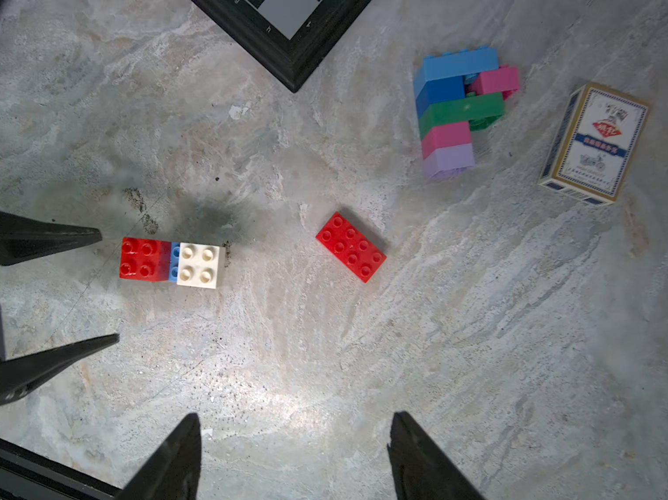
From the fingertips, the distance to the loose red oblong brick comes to 20.2 cm.
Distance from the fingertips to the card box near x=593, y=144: 35.3 cm.
